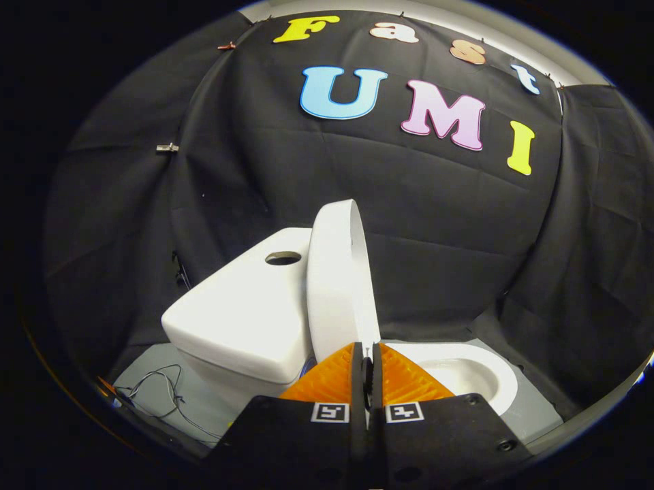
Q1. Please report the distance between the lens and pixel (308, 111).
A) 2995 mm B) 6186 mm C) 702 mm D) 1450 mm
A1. C

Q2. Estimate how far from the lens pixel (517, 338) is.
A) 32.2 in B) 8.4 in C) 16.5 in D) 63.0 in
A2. A

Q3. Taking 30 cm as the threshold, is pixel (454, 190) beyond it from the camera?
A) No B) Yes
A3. B

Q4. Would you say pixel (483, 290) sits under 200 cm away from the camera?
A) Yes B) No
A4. A

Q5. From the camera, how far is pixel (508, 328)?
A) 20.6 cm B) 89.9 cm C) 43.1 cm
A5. B

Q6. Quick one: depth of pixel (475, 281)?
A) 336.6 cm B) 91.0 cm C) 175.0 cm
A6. B

